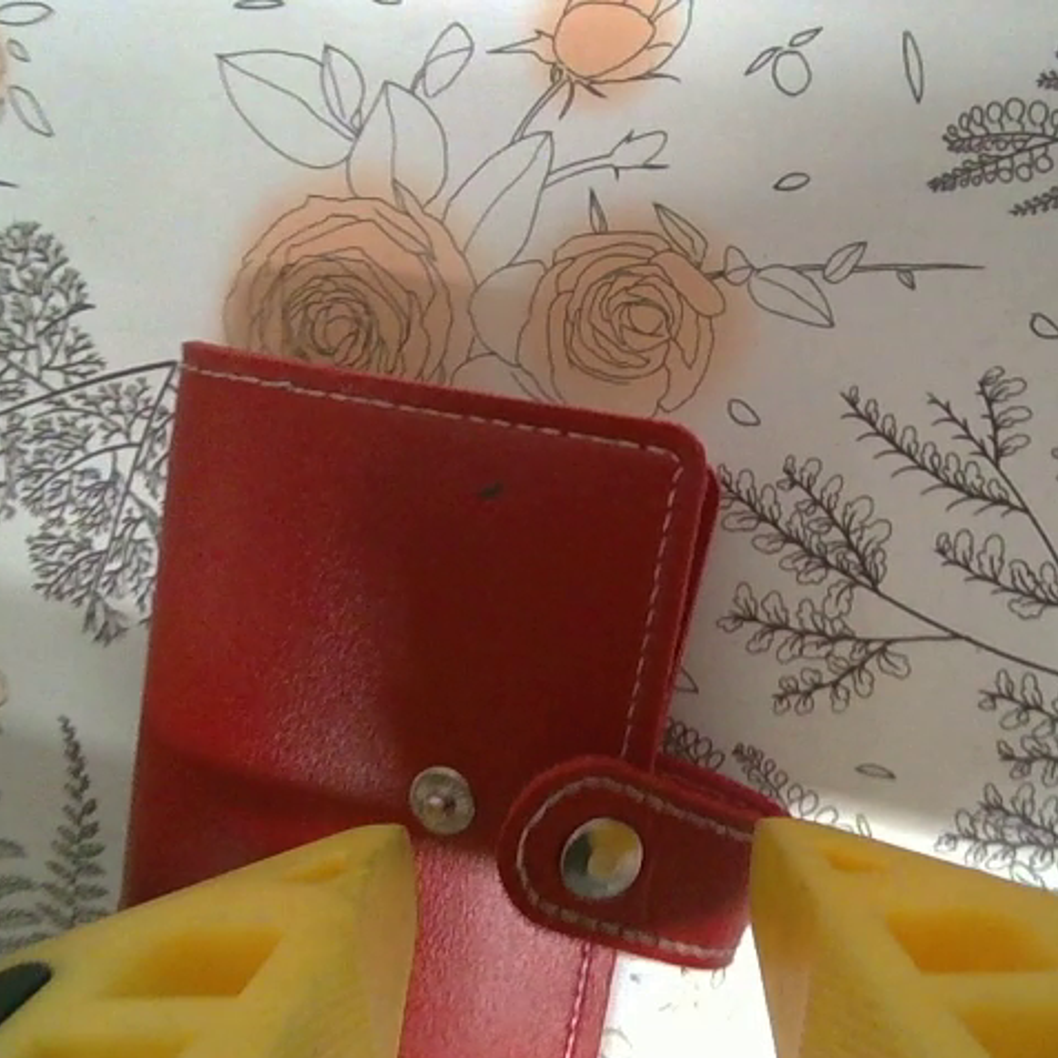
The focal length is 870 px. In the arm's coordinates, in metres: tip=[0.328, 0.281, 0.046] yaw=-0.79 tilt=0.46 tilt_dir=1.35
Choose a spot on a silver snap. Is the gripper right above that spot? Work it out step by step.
Silver snap: at (602, 855)
Spot straight below the gripper: (596, 839)
Gap right in the image ≈ 0.001 m
Gap up in the image ≈ -0.002 m
Image right, in the arm's axes = (cos(yaw), sin(yaw)) = (cos(-0.79), sin(-0.79)) = (0.704, -0.710)
Image up, in the arm's axes = (-sin(yaw), cos(yaw)) = (0.710, 0.704)
Move = gap right × image right + gap up × image up = 0.001 × (0.704, -0.710) + (-0.002) × (0.710, 0.704) = (-0.001, -0.002) m
Goal = tip + move = (0.328, 0.281) + (-0.001, -0.002) = (0.327, 0.279) m
Length of the move = √((-0.001)² + (-0.002)²) = 0.002 m
Lined up (within 0.02 m)? 0.002 < 0.02, so yes
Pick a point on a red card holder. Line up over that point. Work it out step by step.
Red card holder: at (420, 577)
Spot straight below the gripper: (596, 839)
Gap right in the image ≈ -0.021 m
Gap up in the image ≈ 0.030 m
Image right, in the arm's axes = (cos(yaw), sin(yaw)) = (cos(-0.79), sin(-0.79)) = (0.704, -0.710)
Image up, in the arm's axes = (-sin(yaw), cos(yaw)) = (0.710, 0.704)
Move = gap right × image right + gap up × image up = -0.021 × (0.704, -0.710) + 0.030 × (0.710, 0.704) = (0.007, 0.036) m
Goal = tip + move = (0.328, 0.281) + (0.007, 0.036) = (0.335, 0.317) m
Length of the move = √(0.007² + 0.036²) = 0.037 m
Lined up already (within 0.02 m)? 0.037 ≥ 0.02, so no
